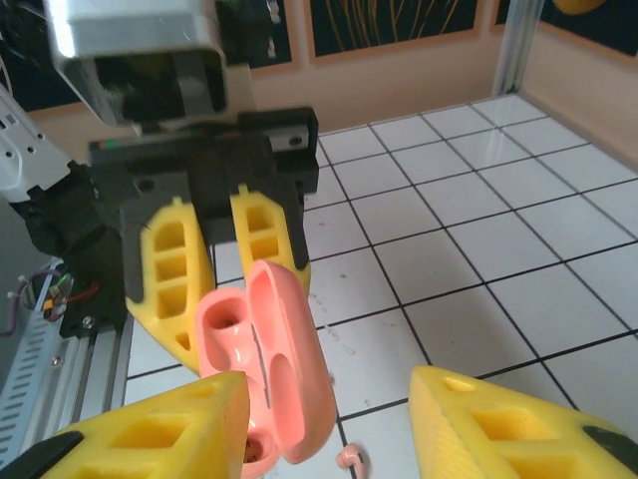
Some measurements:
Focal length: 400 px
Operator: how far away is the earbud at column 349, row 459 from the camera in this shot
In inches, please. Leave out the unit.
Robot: 13
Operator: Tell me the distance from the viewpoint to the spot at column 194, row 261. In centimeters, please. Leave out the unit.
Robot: 14
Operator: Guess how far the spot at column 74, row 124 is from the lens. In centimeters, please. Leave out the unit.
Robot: 68
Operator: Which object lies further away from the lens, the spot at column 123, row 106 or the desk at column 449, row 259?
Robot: desk at column 449, row 259
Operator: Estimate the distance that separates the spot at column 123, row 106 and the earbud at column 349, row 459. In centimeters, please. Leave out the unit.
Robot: 31
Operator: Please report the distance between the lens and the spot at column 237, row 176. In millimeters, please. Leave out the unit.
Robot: 154
